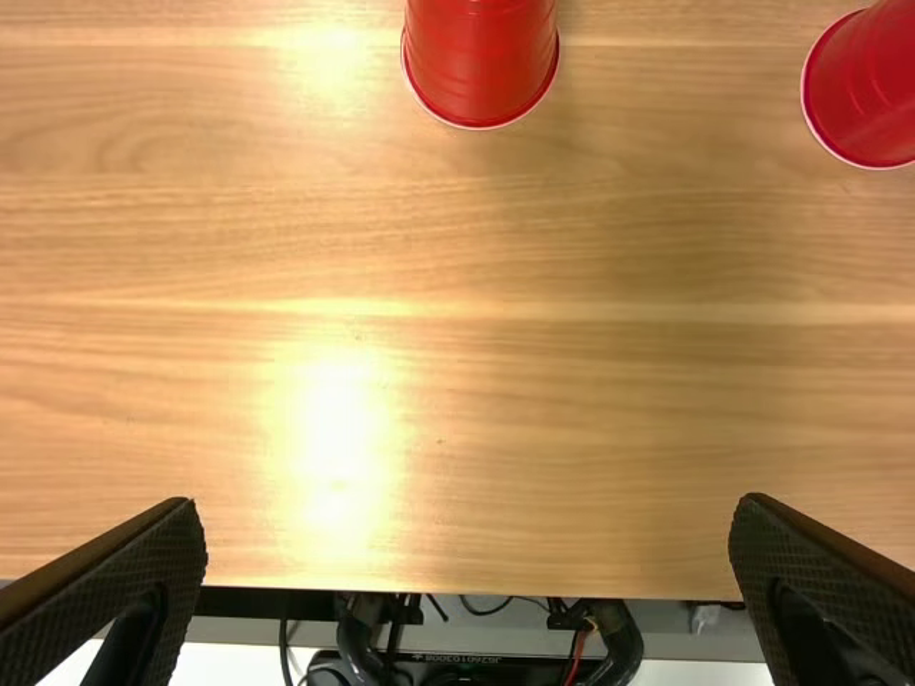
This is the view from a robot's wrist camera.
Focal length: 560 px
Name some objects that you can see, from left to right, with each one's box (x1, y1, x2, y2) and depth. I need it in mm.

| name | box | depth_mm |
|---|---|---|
| red plastic cup | [402, 0, 559, 129] | 273 |
| red plastic cup | [802, 0, 915, 169] | 298 |

